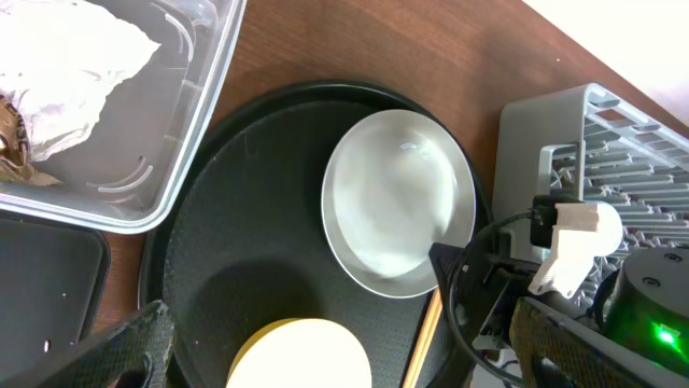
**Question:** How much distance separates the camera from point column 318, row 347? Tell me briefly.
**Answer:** Estimated at 27.4 centimetres.

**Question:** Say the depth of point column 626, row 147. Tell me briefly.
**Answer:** 49.7 centimetres or so.

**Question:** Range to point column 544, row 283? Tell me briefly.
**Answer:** Close to 25.3 centimetres.

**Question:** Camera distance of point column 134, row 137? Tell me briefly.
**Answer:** It's roughly 26.0 centimetres from the lens.

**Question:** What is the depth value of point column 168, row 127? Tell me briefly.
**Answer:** 27.2 centimetres, roughly.

